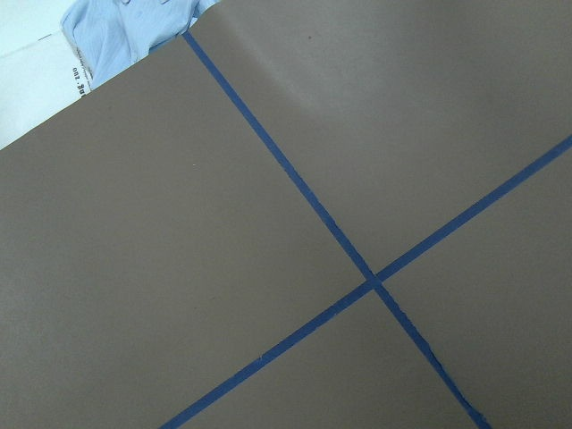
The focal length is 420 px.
viewer distance to the spot at (486, 358) - 374 mm
depth at the spot at (258, 161) - 465 mm
the spot at (486, 358)–the spot at (397, 91) distance - 289 mm
nearer the camera, the spot at (48, 92) or the spot at (397, 91) - the spot at (397, 91)
straight-line distance the spot at (258, 161) to the spot at (92, 345) - 261 mm
range to the spot at (303, 281) - 418 mm
